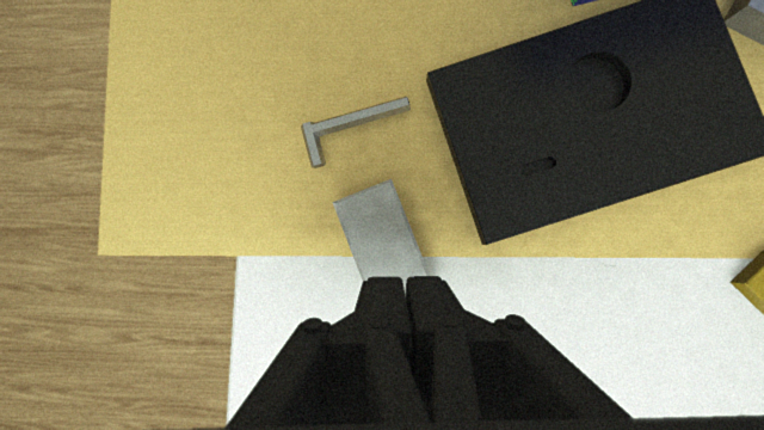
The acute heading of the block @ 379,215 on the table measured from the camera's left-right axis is 69°.
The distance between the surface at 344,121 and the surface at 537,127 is 89 mm.
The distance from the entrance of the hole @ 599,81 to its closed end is 7 mm.
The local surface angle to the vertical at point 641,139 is 90°.
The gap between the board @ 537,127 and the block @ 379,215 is 29 mm.
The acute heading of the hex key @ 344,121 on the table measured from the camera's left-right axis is 15°.
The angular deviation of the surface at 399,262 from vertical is 90°.
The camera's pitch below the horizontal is 85°.
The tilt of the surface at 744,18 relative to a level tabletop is 90°.
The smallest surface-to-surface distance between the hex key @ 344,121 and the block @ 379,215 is 21 mm.
